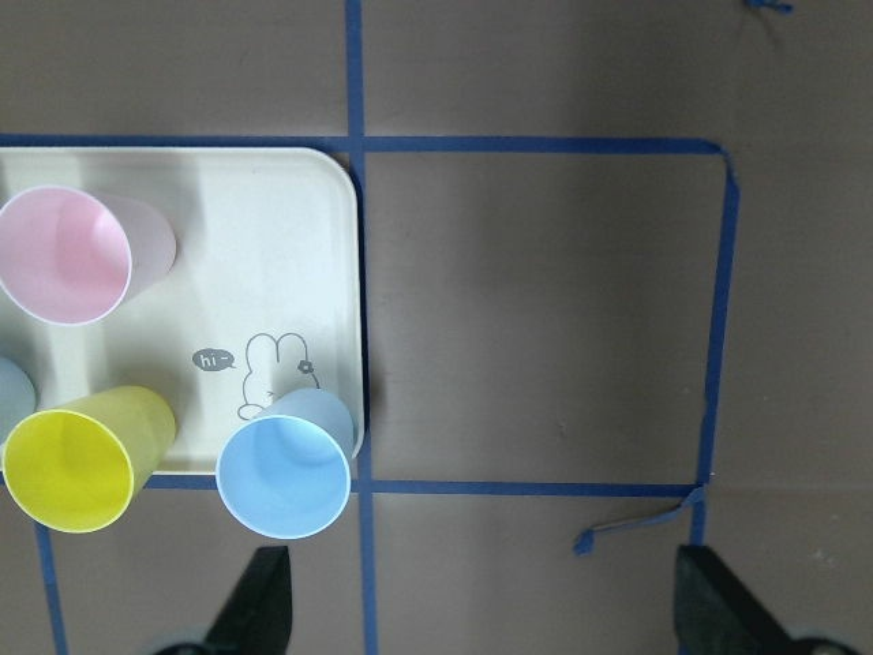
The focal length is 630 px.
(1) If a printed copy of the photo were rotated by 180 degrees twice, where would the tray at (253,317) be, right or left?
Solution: Left
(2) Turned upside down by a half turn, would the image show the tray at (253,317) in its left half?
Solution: No
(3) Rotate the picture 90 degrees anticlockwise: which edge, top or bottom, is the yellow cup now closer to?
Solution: Bottom
